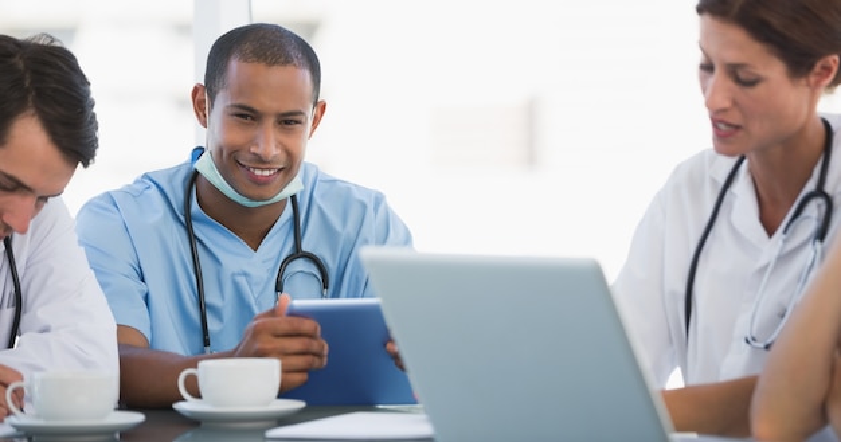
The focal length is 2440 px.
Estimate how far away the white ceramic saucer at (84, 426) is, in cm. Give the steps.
Edges: (11, 425), (145, 419)
Actual size ≈ 14.0 cm
Size in the image = √((145 - 11)² + (425 - 419)²) = 134 px
Distance = focal length · actual size / size in the image = 2440 · 14.0 / 134 = 254.9 cm
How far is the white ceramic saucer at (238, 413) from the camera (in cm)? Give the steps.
Edges: (172, 408), (306, 405)
Actual size ≈ 14.3 cm
Size in the image = √((306 - 172)² + (408 - 405)²) = 134 px
Distance = focal length · actual size / size in the image = 2440 · 14.3 / 134 = 260.4 cm
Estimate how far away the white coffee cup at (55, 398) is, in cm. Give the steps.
Edges: (5, 395), (117, 395)
Actual size ≈ 11.8 cm
Size in the image = 117 - 5 = 112 px
Distance = focal length · actual size / size in the image = 2440 · 11.8 / 112 = 257.1 cm
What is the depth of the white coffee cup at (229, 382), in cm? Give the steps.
Edges: (177, 382), (280, 382)
Actual size ≈ 11.1 cm
Size in the image = 280 - 177 = 103 px
Distance = focal length · actual size / size in the image = 2440 · 11.1 / 103 = 263.0 cm
